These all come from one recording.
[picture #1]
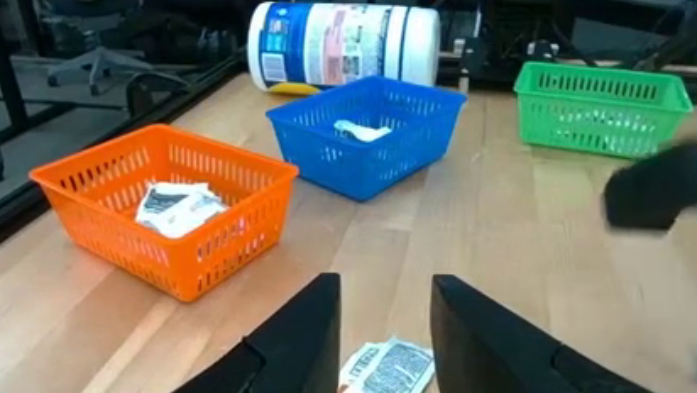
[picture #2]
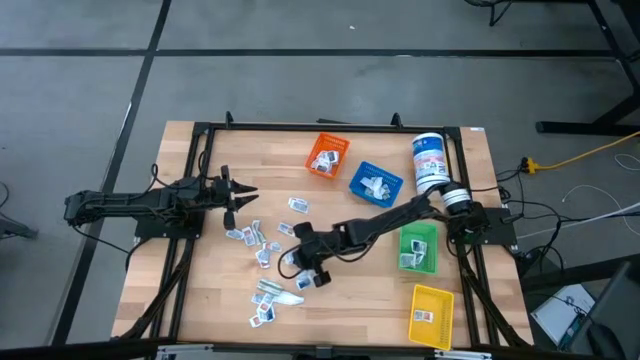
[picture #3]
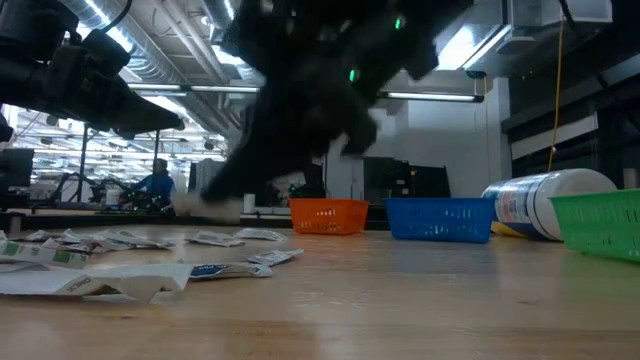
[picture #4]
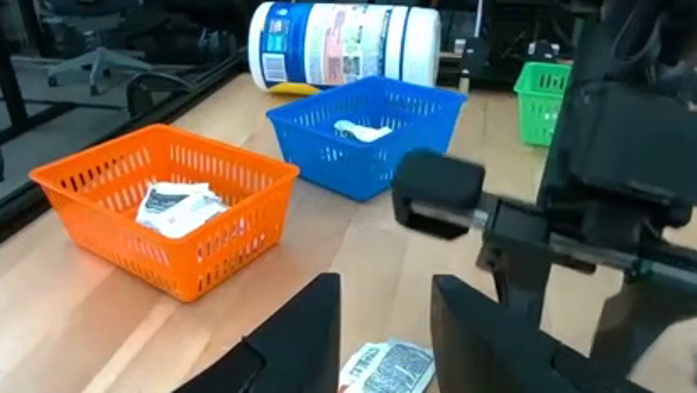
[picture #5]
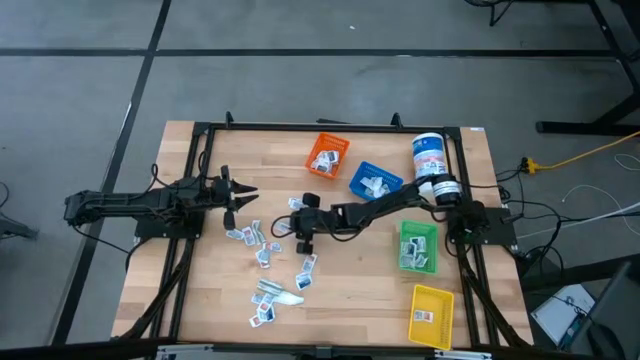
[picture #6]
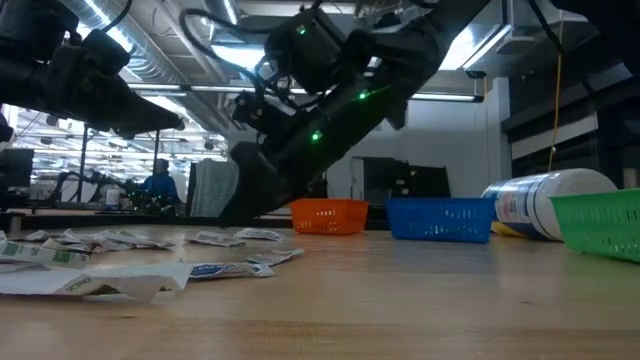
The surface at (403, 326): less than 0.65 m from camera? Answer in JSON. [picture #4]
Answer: {"answer": true}
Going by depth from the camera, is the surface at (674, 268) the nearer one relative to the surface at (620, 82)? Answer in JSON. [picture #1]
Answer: {"answer": true}
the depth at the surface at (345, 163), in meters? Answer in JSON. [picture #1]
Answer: {"answer_m": 0.435}
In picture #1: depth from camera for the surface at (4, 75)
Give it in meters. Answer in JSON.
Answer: {"answer_m": 2.213}
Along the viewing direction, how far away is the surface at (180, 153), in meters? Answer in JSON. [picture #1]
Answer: {"answer_m": 0.437}
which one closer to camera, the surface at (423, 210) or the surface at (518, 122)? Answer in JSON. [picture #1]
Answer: {"answer": "surface at (423, 210)"}
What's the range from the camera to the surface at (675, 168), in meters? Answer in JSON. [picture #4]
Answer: {"answer_m": 0.200}
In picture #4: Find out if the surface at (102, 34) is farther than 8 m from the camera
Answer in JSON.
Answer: {"answer": false}
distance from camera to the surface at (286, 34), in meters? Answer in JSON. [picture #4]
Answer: {"answer_m": 0.612}
